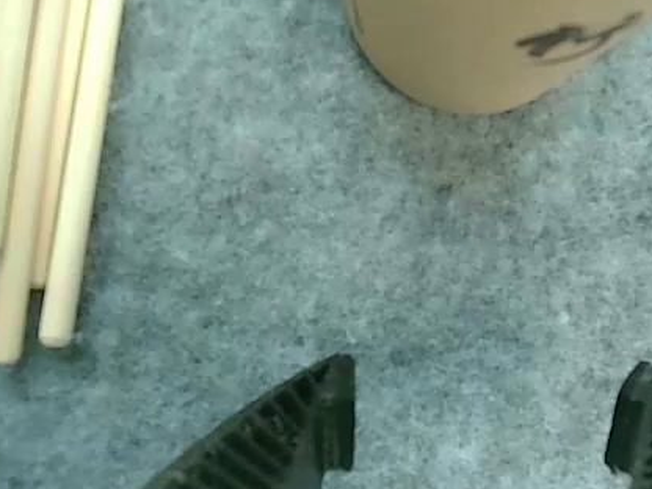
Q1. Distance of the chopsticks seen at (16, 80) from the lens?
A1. Around 5.7 in.

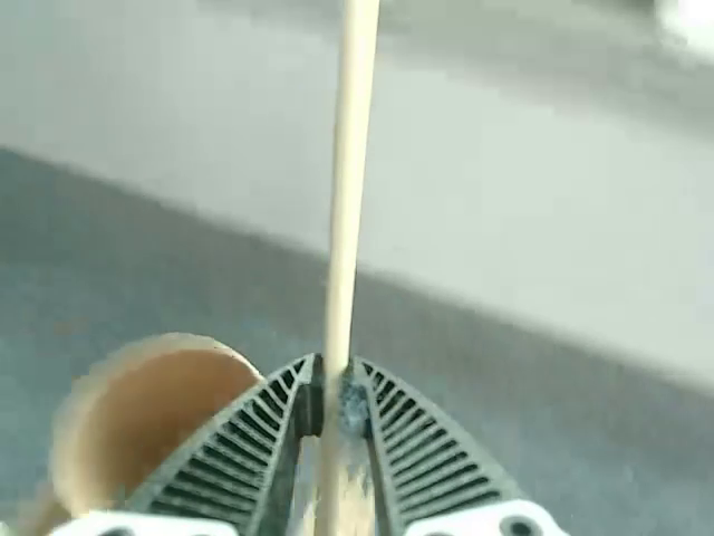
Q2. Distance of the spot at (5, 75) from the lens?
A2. Around 19.3 in.

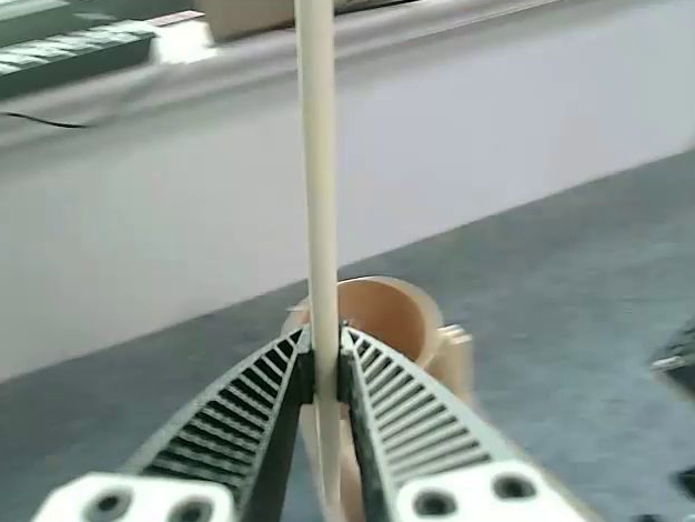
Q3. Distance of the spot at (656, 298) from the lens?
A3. Around 17.4 in.

